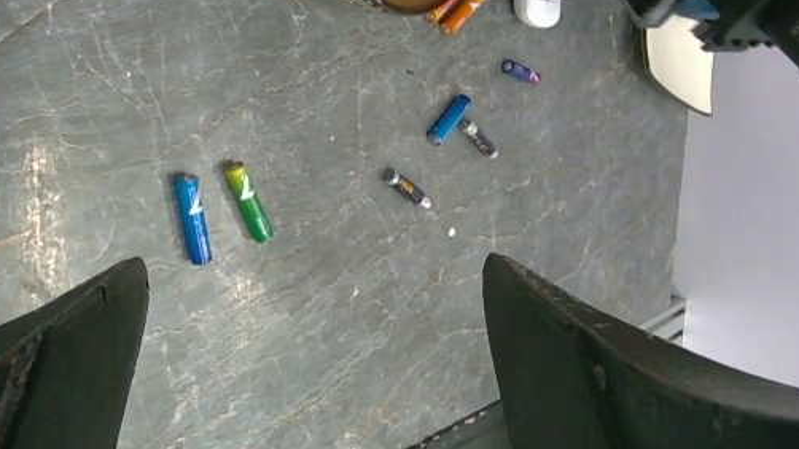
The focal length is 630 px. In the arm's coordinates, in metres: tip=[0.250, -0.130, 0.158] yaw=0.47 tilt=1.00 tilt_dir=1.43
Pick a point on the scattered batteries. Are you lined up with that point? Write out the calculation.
Scattered batteries: pixel (193, 218)
Going straight down, the gripper lands at: (76, 203)
Error right in the picture ≈ 0.050 m
Error up in the picture ≈ -0.011 m
Picture right, in the arm's axes = (cos(yaw), sin(yaw)) = (cos(0.47), sin(0.47)) = (0.892, 0.453)
Picture up, in the arm's axes = (-sin(yaw), cos(yaw)) = (-0.453, 0.892)
Move = error right × picture right + error up × picture up = 0.050 × (0.892, 0.453) + (-0.011) × (-0.453, 0.892) = (0.050, 0.013) m
New position = tip + move = (0.250, -0.130) + (0.050, 0.013) = (0.300, -0.117) m
Length of the move = √(0.050² + 0.013²) = 0.052 m
Lined up (within 0.02 m)? 0.052 ≥ 0.02, so no
